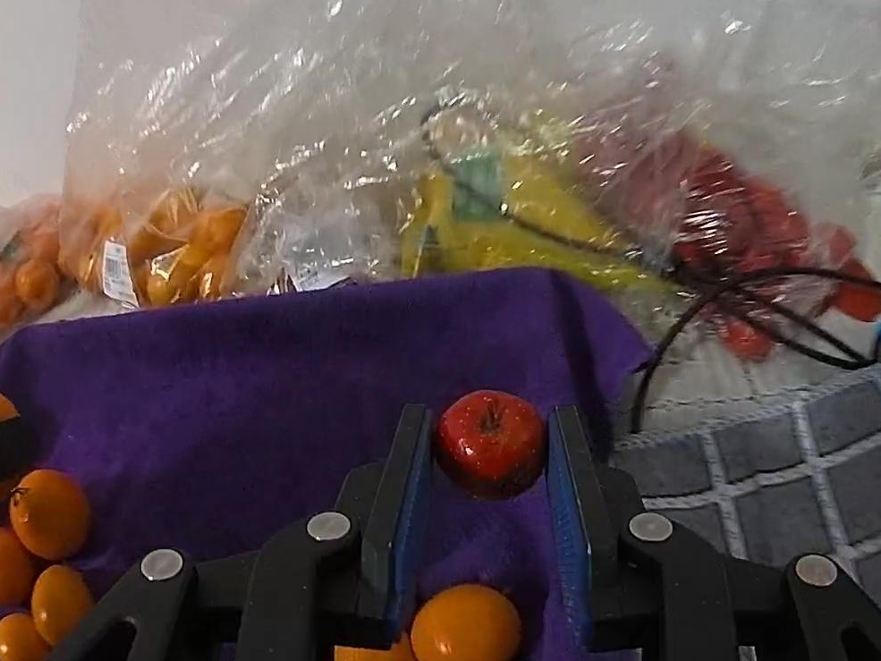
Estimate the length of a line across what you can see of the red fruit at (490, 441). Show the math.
Physical span ≈ 2.3 cm
Edge pixels: (490, 390), (490, 498)
Span in pixels = 498 - 390 = 108 px
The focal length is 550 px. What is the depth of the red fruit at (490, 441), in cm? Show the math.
Distance from the camera = focal length * physical span / span in pixels = 550 * 2.3 / 108 = 11.7 cm
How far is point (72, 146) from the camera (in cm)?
27.7
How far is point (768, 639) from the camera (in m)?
0.061
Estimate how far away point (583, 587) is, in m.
0.070
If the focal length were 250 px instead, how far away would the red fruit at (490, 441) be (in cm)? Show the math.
Distance from the camera = focal length * physical span / span in pixels = 250 * 2.3 / 108 = 5.3 cm
